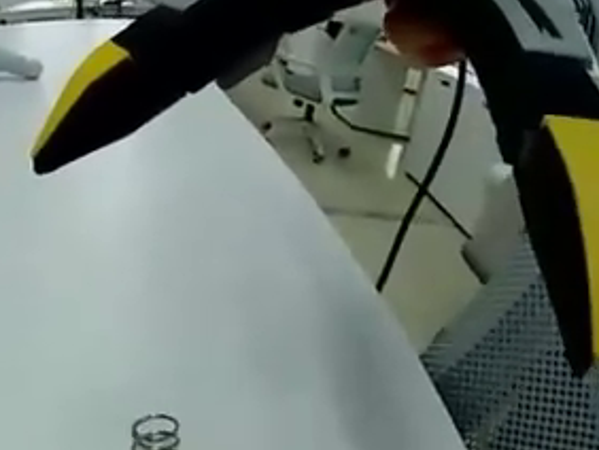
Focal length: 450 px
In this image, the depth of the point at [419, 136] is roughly 290 centimeters.
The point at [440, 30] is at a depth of 15 centimeters.
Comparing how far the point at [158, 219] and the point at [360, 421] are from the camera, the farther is the point at [158, 219].
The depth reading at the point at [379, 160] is 316 centimeters.
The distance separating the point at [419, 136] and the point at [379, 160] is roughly 37 centimeters.
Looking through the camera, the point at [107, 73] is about 13 centimeters away.
